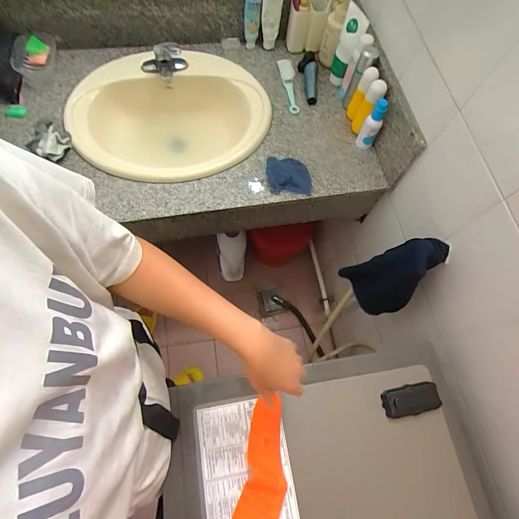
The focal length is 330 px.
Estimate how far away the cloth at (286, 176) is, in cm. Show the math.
Edge pixels: (266, 176), (310, 176)
Physical span parallel to the image plane ≈ 11.2 cm
Span in the image = 310 - 266 = 44 px
Distance from the camera = focal length * physical span / span in the image = 330 * 11.2 / 44 = 84.0 cm
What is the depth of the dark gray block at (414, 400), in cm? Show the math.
Edge pixels: (382, 408), (437, 392)
Physical span parallel to the image plane ≈ 10.9 cm
Span in the image = sqrt((437 - 382)^2 + (408 - 392)^2) = 57 px
Distance from the camera = focal length * physical span / span in the image = 330 * 10.9 / 57 = 63.1 cm
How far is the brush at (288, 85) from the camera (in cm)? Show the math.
Edge pixels: (283, 59), (298, 113)
Physical span parallel to the image plane ≈ 16.7 cm
Span in the image = sqrt((298 - 283)^2 + (113 - 59)^2) = 56 px
Distance from the camera = focal length * physical span / span in the image = 330 * 16.7 / 56 = 98.4 cm
